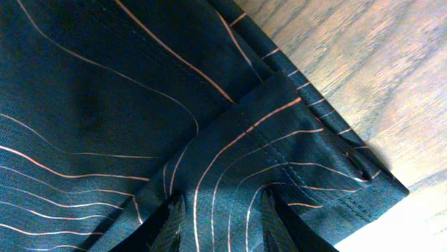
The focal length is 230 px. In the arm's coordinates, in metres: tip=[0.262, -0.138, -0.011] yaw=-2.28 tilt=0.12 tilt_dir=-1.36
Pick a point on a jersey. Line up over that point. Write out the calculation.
Jersey: pixel (230, 161)
Spot straight below the gripper: (219, 199)
Error right in the image ≈ 0.004 m
Error up in the image ≈ 0.020 m
Image right, in the arm's axes = (cos(yaw), sin(yaw)) = (cos(-2.28), sin(-2.28)) = (-0.651, -0.759)
Image up, in the arm's axes = (-sin(yaw), cos(yaw)) = (0.759, -0.651)
Move = error right * image right + error up * image up = 0.004 * (-0.651, -0.759) + 0.020 * (0.759, -0.651) = (0.013, -0.016) m
New position = tip + move = (0.262, -0.138) + (0.013, -0.016) = (0.275, -0.154) m
Length of the move = sqrt(0.013^2 + (-0.016)^2) = 0.021 m
Already lined up (within 0.02 m)? 0.021 >= 0.02, so no
